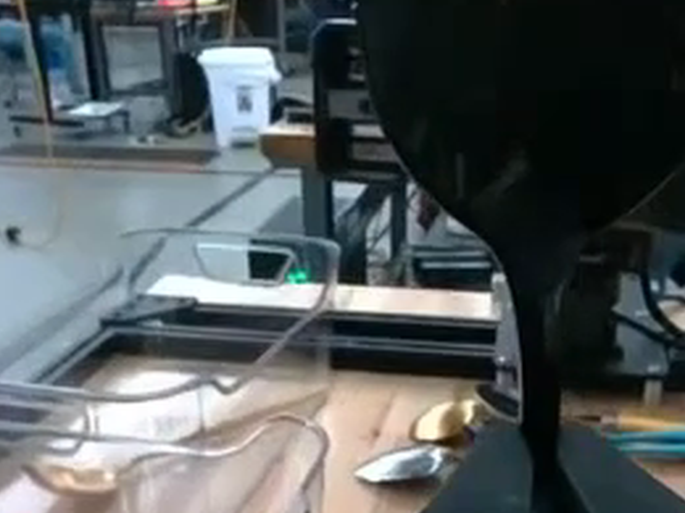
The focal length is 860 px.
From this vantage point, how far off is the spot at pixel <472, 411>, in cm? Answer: 56.9
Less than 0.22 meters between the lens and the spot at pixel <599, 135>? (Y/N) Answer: Y
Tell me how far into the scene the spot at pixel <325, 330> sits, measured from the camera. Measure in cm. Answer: 69.5
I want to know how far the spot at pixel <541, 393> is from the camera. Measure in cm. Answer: 10.7
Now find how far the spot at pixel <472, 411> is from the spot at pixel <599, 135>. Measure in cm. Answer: 48.5
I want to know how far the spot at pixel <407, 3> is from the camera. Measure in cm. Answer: 10.3
